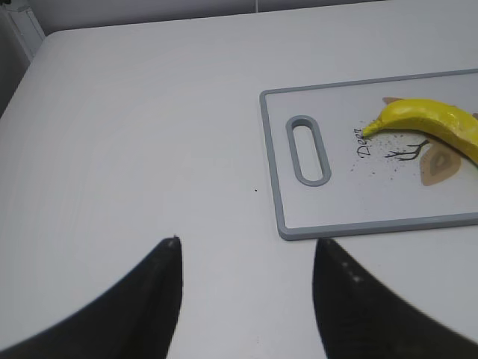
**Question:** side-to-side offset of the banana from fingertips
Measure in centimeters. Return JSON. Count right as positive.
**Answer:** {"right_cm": 22.7}

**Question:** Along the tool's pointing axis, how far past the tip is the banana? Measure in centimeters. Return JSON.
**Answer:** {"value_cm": 30.0}

